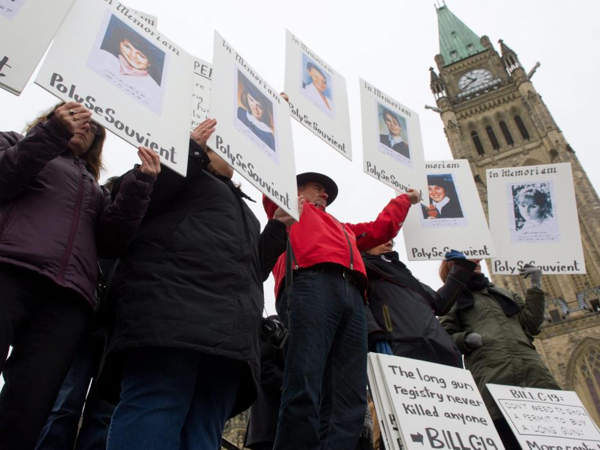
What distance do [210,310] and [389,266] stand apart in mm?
2087

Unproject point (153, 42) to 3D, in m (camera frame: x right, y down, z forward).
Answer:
(-0.77, -0.96, 2.87)

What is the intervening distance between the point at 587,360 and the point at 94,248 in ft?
100

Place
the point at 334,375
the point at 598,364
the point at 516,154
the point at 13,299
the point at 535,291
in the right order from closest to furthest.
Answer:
the point at 13,299
the point at 334,375
the point at 535,291
the point at 598,364
the point at 516,154

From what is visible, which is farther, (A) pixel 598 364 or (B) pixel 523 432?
(A) pixel 598 364

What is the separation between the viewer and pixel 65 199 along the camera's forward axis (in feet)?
7.04

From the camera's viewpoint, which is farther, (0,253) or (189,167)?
(189,167)

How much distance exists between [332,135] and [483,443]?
2273 millimetres

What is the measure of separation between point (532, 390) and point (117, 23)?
3341 millimetres

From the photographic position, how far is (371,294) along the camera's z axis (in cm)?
358

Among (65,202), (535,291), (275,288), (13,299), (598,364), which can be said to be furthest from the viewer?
(598,364)

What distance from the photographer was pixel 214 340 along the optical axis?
72.5 inches

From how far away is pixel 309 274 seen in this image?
9.06 feet

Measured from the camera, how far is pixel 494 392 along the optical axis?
343 cm

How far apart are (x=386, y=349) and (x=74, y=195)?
2.06 meters

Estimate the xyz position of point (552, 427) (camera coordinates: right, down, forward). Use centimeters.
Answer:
(157, 126, 337)

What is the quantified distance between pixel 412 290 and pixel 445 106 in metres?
38.2

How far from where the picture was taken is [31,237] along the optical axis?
189 cm

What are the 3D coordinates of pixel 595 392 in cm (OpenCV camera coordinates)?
(1452, 822, 2657)

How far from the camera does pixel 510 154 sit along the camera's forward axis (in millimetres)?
35243

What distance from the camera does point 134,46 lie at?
8.92 ft

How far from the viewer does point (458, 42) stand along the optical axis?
46.9 meters

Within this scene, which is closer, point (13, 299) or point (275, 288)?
point (13, 299)
